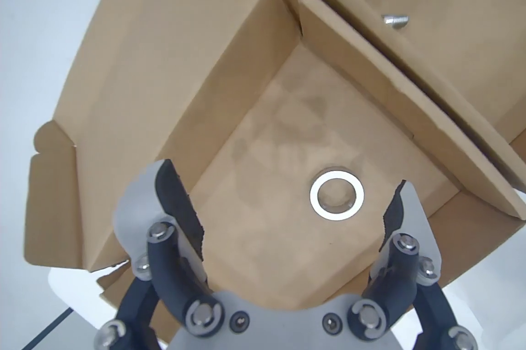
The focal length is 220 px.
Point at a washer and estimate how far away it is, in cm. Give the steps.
Pixel: (330, 174)
Endpoints: (309, 194), (364, 194)
Apparent size = 364 - 309 = 55 px
Physical size ≈ 5.0 cm
Depth = focal length * physical size / apparent size = 220 * 5.0 / 55 = 20.0 cm
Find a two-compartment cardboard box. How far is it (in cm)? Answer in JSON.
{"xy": [200, 64], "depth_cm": 14.4}
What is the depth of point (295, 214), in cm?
22.8
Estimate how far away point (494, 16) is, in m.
0.158
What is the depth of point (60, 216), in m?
0.229
